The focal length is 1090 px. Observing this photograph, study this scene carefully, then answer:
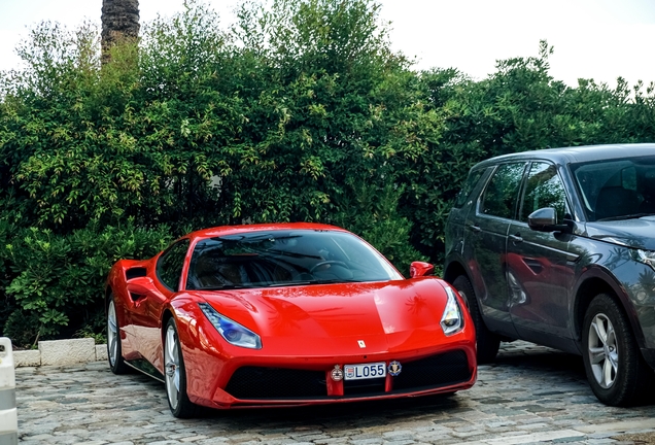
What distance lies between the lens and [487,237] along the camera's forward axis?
31.7 feet

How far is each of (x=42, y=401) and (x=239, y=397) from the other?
2.54 m

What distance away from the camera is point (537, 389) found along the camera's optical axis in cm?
849

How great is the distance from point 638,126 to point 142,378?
28.4 ft

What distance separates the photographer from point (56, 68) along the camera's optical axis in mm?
13250

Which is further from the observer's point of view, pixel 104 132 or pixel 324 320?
pixel 104 132

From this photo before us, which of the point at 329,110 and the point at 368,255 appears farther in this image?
the point at 329,110

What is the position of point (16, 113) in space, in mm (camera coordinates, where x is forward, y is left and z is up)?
(13203, 3778, 1322)

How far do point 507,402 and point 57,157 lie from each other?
6852 millimetres

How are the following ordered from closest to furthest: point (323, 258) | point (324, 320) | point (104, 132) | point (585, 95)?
point (324, 320) → point (323, 258) → point (104, 132) → point (585, 95)

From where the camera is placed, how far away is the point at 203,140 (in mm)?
13406

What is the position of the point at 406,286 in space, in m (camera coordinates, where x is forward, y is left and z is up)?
(7.97, -0.58, -0.47)

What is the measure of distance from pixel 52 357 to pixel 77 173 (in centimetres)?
250

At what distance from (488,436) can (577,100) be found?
10.00m

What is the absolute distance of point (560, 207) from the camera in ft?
28.1

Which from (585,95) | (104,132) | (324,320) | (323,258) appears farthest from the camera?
(585,95)

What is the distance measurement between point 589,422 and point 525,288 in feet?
6.47

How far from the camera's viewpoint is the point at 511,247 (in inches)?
358

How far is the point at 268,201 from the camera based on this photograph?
1370 cm

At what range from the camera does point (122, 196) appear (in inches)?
512

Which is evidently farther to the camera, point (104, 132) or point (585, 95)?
point (585, 95)

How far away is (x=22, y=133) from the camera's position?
13055 mm

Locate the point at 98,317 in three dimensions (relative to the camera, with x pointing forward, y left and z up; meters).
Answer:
(12.42, 2.62, -1.09)
